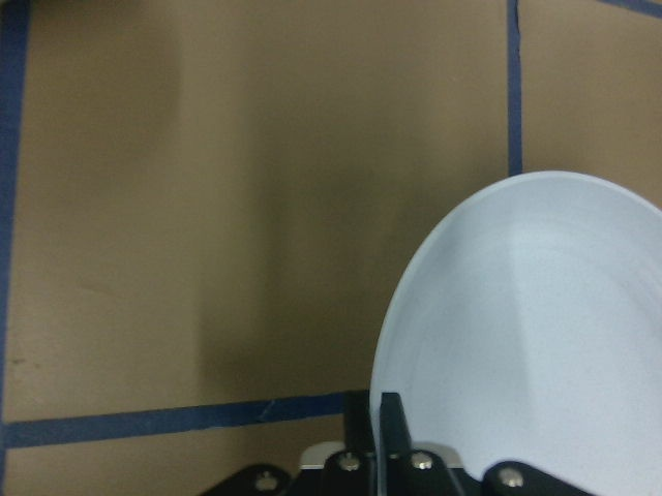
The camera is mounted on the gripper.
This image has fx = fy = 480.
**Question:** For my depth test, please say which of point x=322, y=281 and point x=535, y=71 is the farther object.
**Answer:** That would be point x=535, y=71.

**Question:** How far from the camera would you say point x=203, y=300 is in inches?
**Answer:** Around 8 inches.

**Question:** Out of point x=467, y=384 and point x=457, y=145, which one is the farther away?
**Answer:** That's point x=457, y=145.

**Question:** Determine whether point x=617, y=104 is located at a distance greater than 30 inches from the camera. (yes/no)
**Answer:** no

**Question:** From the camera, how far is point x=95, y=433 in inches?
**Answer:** I'd say 7 inches.

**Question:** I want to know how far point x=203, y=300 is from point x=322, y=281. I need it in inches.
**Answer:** It comes to 2 inches.

